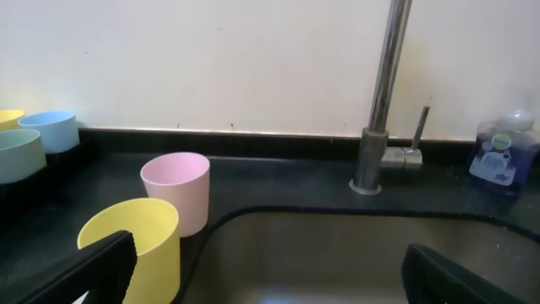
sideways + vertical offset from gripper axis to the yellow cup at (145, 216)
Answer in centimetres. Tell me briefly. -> Move the gripper 12.1 cm left and 10.2 cm down.
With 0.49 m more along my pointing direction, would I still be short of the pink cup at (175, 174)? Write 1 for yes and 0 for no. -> 0
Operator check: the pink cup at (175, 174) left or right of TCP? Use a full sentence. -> Compared with the jaws, the pink cup at (175, 174) is off to the left.
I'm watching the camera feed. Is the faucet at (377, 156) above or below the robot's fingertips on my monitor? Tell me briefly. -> In the picture, the faucet at (377, 156) is above the robot's fingertips.
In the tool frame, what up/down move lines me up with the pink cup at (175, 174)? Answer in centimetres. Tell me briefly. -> It's 11.0 cm down in the gripper's frame.
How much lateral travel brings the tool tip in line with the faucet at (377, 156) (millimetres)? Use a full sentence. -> To line the gripper up with the faucet at (377, 156), it needs to move 149 mm right.
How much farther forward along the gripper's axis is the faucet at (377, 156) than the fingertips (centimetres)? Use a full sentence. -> The faucet at (377, 156) lies ahead of the gripper tips, along the gripper axis, by 27.6 cm.
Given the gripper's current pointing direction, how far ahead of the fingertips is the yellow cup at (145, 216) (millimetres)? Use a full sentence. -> Along the gripper's pointing direction, the yellow cup at (145, 216) lies ahead of the fingertips by 134 mm.
